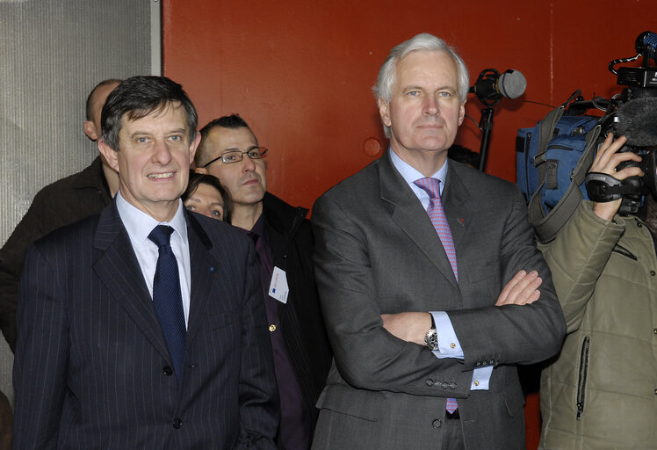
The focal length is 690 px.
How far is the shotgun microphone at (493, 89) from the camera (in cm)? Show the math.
Edge pixels: (469, 87), (526, 87)
Real size across the view ≈ 25.0 cm
Apparent size = 526 - 469 = 57 px
Distance from the camera = focal length · real size / apparent size = 690 · 25.0 / 57 = 302.6 cm
